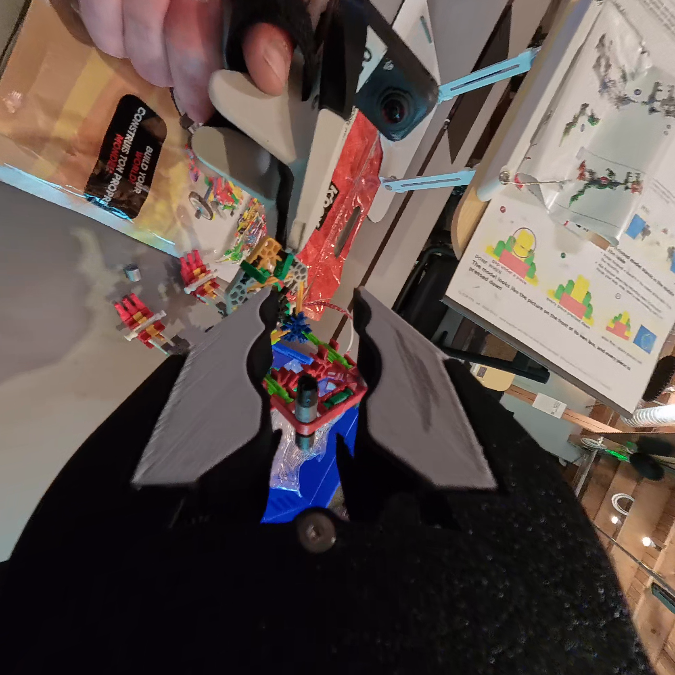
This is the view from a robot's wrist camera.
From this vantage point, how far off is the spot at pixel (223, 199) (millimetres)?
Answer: Somewhere near 262 mm.
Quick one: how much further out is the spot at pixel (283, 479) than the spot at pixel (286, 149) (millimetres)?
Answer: The gap is 272 mm.
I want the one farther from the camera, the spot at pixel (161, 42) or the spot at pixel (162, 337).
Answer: The spot at pixel (162, 337) is further away.
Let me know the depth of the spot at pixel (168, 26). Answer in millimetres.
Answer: I'd estimate 131 mm.
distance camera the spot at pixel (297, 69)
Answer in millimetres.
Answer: Close to 147 mm.
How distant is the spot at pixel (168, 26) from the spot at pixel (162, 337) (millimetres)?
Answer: The distance is about 207 mm.
